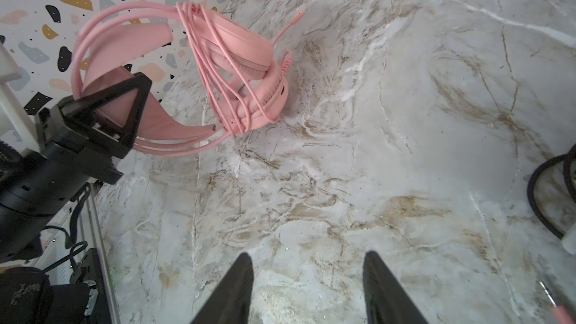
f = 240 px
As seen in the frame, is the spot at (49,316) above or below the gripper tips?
In the frame, the spot at (49,316) is below the gripper tips.

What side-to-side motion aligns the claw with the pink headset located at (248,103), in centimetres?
About 7.0 centimetres to the left.

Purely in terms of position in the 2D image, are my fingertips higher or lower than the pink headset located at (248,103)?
In the 2D image, the fingertips appear lower than the pink headset located at (248,103).

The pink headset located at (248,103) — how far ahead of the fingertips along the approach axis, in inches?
8.3 inches more.

